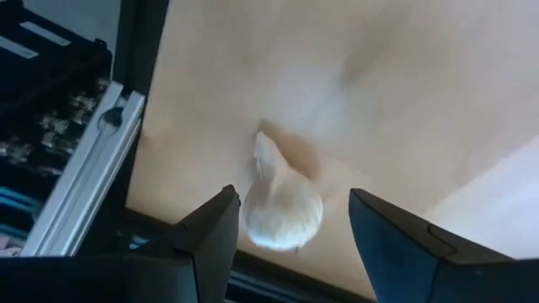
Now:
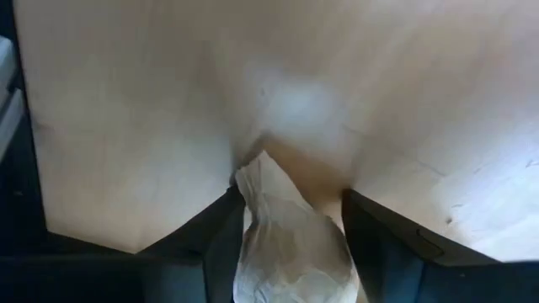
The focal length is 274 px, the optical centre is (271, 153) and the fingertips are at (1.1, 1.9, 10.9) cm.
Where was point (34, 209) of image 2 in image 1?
[122, 192]
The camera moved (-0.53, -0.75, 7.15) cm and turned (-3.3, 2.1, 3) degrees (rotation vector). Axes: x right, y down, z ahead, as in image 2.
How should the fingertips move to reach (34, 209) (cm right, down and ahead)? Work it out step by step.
In image 1: (122, 192)
Lens distortion: small
Without the rotation = (122, 192) rotated by (3.3, -2.1, -3) degrees = (112, 185)
Parallax in x = 112 - 34 = 78 px
Pixels from centre = 112 - 271 = -159 px
Depth = (focal length * move right - pixels from centre * move ahead) / parallax = (274 * (-0.53) - (-159) * 7.15) / 78 = (-145.22 - (-1136.85)) / 78 = 991.63 / 78 = 12.7 cm
Right of the camera = (x - centre x) * depth / focal length = (34 - 271) * 12.7 / 274 = -11.0 cm
Down from the camera = (y - centre y) * depth / focal length = (209 - 153) * 12.7 / 274 = 2.6 cm
Offset = (right, down, depth) - fingertips = (-11.0, 2.6, 12.7) - (1.1, 1.9, 10.9) = (-12.1, 0.7, 1.8) cm
Between the fingers? no
